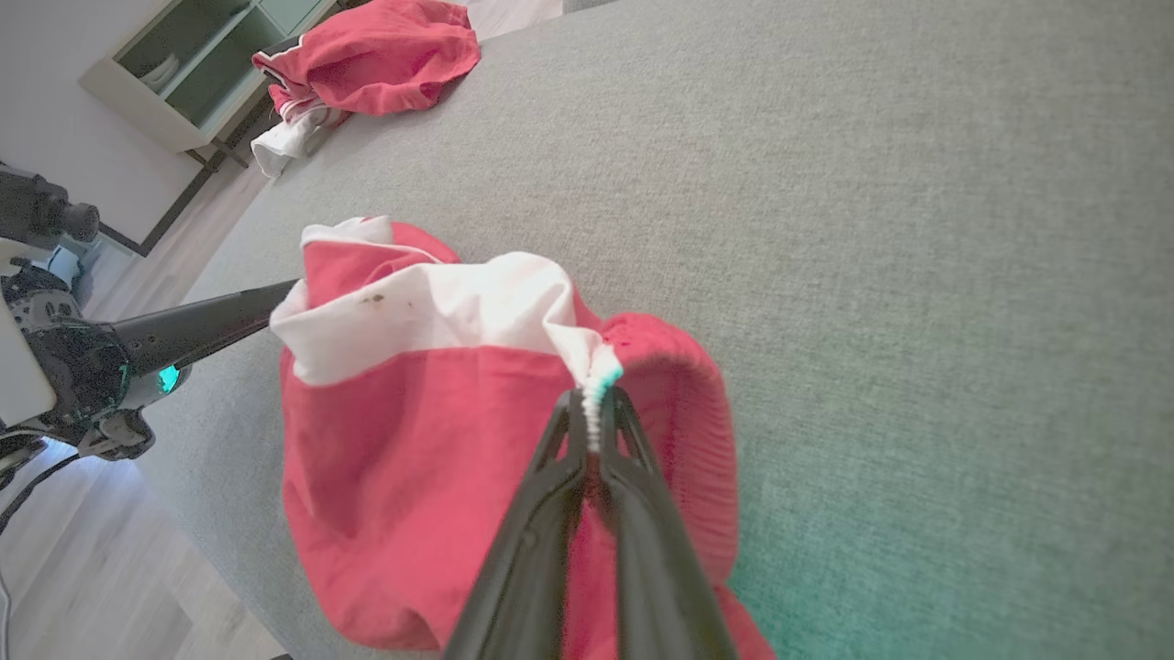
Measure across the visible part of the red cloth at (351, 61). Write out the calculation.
Physical size ≈ 17.2 cm
Endpoints: (269, 73), (477, 43)
Apparent size = √((477 - 269)² + (73 - 43)²) = 210 px
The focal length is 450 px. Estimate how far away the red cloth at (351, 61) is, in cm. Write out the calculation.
Distance from the camera = focal length × physical size / apparent size = 450 × 17.2 / 210 = 36.9 cm
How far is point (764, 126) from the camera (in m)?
0.189
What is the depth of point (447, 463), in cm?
14.7
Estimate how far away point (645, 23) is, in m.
0.282
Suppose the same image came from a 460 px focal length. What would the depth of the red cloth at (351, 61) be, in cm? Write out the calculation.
Distance from the camera = focal length × physical size / apparent size = 460 × 17.2 / 210 = 37.7 cm
